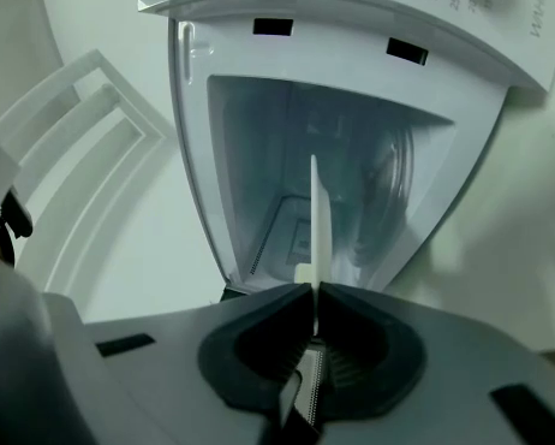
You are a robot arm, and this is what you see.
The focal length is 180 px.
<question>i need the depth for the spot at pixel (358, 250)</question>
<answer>I'd say 0.259 m.</answer>
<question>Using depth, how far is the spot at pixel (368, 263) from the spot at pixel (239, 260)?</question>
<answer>Around 0.173 m.</answer>
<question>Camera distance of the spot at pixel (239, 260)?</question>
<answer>Its depth is about 0.252 m.</answer>
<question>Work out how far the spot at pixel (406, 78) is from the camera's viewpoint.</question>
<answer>Depth: 0.064 m.</answer>
